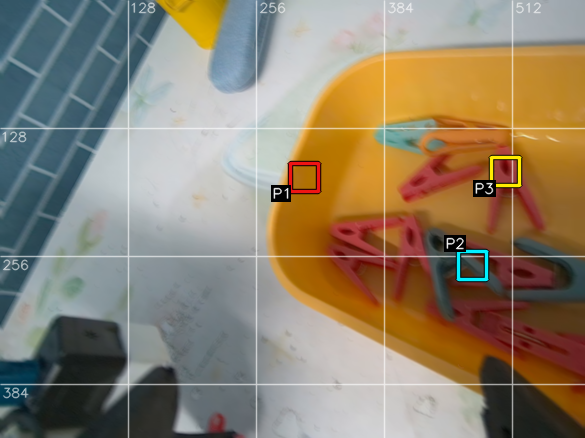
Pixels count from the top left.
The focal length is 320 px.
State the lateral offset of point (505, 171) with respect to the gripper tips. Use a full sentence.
Centering the tool tip on point (505, 171) calls for a sideways translation of 125 mm right.
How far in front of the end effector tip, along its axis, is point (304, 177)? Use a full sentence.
For the fingertips to be even with point (304, 177), the arm must advance 150 mm.
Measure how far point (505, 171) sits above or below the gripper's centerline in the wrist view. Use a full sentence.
Seen from the wrist camera, point (505, 171) sits off the gripper axis vertically, at 6 mm up.
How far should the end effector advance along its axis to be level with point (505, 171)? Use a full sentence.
The axial distance from the jaws to point (505, 171) is 138 mm.
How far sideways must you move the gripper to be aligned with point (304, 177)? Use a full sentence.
The left/right displacement of point (304, 177) relative to the tool tip is 13 mm left.
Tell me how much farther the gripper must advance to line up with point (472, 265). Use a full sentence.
In the pointing direction, the distance still to close between the jaws and point (472, 265) is 93 mm.
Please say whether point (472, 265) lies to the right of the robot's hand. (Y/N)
Y
